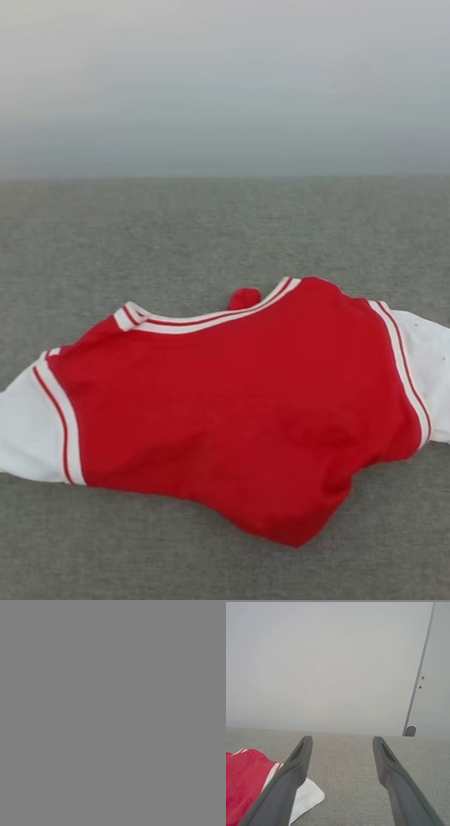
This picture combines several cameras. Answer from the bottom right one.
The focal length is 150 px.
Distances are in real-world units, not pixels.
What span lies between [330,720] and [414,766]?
374 mm

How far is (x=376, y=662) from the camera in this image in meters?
0.519

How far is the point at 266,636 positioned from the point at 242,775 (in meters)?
0.447

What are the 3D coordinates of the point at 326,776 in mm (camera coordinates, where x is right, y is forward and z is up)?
(-22, 305, -122)

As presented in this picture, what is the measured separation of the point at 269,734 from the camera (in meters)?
0.452

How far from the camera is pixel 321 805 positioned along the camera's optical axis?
9.98 inches

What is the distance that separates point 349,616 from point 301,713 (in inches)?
15.13

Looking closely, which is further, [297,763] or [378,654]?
[378,654]

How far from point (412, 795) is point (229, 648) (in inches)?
27.03

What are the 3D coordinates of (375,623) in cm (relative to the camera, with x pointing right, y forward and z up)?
(11.3, 46.7, 27.5)

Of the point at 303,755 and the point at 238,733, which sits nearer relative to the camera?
the point at 303,755

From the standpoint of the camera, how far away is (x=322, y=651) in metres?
0.519

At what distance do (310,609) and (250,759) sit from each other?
0.444 metres

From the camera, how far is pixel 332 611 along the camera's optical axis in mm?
462

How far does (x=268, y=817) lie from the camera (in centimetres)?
6.1

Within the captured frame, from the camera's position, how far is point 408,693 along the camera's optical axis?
556 millimetres

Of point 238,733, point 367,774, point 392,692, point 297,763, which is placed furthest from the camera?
point 392,692

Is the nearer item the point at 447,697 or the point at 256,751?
the point at 256,751

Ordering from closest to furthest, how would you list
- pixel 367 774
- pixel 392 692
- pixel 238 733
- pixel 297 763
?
pixel 297 763 → pixel 367 774 → pixel 238 733 → pixel 392 692

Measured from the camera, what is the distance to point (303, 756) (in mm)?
93

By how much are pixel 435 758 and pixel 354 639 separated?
407 millimetres

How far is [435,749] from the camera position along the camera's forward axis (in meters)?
0.390

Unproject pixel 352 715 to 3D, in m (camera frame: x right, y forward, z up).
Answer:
(0.059, 0.618, -0.009)
